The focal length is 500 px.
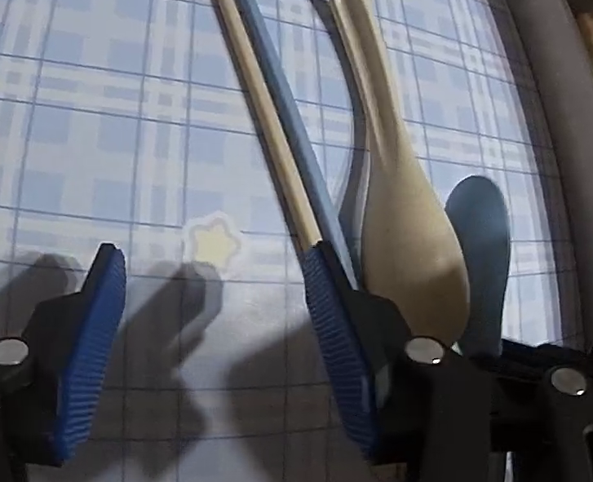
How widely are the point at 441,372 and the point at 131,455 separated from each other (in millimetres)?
98

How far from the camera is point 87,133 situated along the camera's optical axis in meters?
0.143

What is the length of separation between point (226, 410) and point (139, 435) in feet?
0.091

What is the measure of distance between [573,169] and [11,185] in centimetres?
25.9

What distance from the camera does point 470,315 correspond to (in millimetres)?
163

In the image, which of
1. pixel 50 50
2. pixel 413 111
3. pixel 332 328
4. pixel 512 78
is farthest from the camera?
pixel 512 78

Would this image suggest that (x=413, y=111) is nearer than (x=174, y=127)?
No

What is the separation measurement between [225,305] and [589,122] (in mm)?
203

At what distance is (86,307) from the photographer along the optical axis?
0.299 ft

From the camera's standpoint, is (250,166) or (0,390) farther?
(250,166)

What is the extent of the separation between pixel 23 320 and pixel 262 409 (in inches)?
3.04

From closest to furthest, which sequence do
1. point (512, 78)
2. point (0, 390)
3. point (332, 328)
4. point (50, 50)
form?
point (0, 390)
point (332, 328)
point (50, 50)
point (512, 78)

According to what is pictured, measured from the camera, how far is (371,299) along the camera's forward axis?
0.101 metres

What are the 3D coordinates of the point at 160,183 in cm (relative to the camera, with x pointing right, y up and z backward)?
(-4.2, 1.7, -15.1)

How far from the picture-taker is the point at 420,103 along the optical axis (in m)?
0.209

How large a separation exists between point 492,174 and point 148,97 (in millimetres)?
157

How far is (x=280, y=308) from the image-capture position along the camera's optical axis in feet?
0.535

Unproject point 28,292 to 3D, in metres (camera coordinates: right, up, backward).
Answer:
(-0.074, -0.017, -0.128)

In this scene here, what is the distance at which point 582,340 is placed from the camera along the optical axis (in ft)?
0.777

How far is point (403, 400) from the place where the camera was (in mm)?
79

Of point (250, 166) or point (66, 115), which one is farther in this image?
point (250, 166)

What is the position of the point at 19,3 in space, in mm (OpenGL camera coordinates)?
(-93, 78, -137)

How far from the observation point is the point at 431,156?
20.6 centimetres
